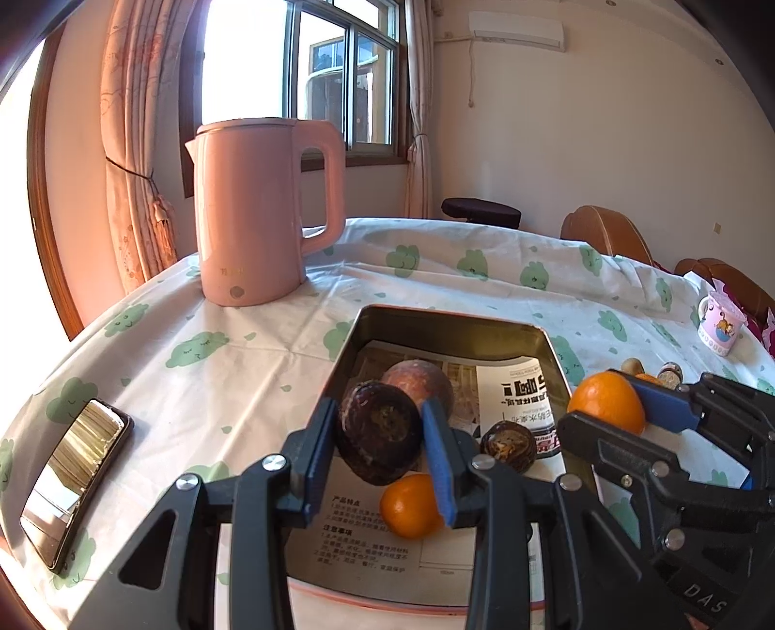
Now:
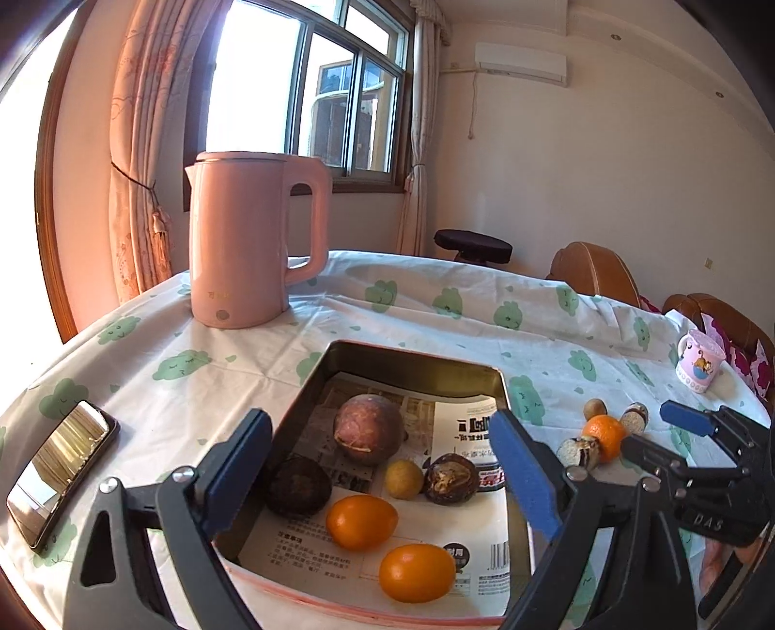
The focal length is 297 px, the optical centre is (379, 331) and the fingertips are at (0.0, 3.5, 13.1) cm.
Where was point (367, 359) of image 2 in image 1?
[400, 325]
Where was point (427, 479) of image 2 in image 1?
[484, 450]
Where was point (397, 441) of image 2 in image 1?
[449, 410]
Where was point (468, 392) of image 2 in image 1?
[508, 354]
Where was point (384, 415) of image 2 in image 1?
[435, 381]
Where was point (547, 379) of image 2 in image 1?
[581, 339]
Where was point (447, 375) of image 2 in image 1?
[483, 337]
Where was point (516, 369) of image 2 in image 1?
[550, 329]
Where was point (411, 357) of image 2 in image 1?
[447, 319]
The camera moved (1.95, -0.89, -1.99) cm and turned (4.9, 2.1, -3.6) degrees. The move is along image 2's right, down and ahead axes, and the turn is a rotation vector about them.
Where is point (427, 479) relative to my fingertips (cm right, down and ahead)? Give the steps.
In image 1: (484, 450)
Lens distortion: too large to triangulate
Depth ≈ 17.3 cm
Right of the camera ≈ 3.1 cm
Down from the camera ≈ 9.5 cm
Offset = (right, down, depth) - fingertips = (3.1, 9.5, 17.3) - (0.0, 3.5, 13.1) = (3.1, 6.0, 4.2) cm
Would closing now pinch that exact spot? no
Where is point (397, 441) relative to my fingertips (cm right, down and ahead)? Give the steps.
In image 1: (449, 410)
Lens distortion: small
Corrected for the turn = (449, 410) rotated by (-4.9, -2.1, 3.6) degrees = (433, 441)
Disparity in x = 433 - 397 = 36 px
Pixels from centre = 433 - 379 = 54 px
Depth = (focal length · move right - pixels from centre · move ahead) / disparity = (297 · 1.95 - 54 · (-1.99)) / 36 = (579.15 - (-107.46)) / 36 = 686.61 / 36 = 19.1 cm
Right of the camera ≈ 1.3 cm
Down from the camera ≈ 7.4 cm
Offset = (right, down, depth) - fingertips = (1.3, 7.4, 19.1) - (0.0, 3.5, 13.1) = (1.3, 3.9, 6.0) cm
Would closing now pinch that exact spot? no
